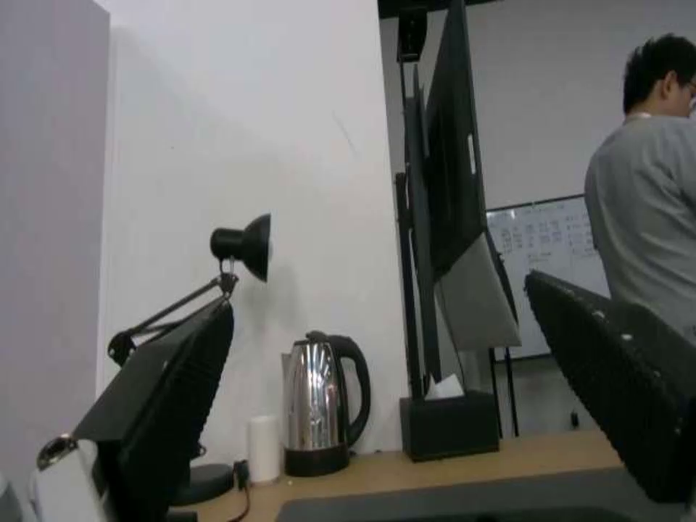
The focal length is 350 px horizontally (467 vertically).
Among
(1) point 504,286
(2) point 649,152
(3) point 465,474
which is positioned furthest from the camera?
(1) point 504,286

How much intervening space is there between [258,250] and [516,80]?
10.841ft

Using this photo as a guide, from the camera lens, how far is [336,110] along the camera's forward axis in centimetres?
102.0

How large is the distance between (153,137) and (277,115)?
14.98 inches

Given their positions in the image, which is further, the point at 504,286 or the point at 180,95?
the point at 504,286

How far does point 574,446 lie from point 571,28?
3.565m

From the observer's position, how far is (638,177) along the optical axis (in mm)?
1151

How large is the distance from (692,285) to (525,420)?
2.142 m

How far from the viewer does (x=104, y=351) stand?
0.982 m

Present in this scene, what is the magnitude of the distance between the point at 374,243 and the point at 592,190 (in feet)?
3.088

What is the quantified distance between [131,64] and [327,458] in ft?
3.462

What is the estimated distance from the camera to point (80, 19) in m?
0.972

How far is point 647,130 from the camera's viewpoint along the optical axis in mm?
1150

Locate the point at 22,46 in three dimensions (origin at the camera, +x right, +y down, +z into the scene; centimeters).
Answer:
(-77.0, -38.9, 82.1)

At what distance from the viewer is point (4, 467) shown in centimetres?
75.5

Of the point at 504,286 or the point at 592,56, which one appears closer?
the point at 504,286

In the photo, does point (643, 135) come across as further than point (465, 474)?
Yes

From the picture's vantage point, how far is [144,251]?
3.295 feet

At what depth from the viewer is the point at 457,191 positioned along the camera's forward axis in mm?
975

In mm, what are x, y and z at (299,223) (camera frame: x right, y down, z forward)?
(-135, -86, 982)

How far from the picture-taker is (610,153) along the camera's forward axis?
1238mm

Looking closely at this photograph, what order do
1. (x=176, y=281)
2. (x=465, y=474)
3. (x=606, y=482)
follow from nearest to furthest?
(x=606, y=482), (x=465, y=474), (x=176, y=281)

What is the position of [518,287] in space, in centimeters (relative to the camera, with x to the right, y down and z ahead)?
(130.1, 13.1, 267.3)
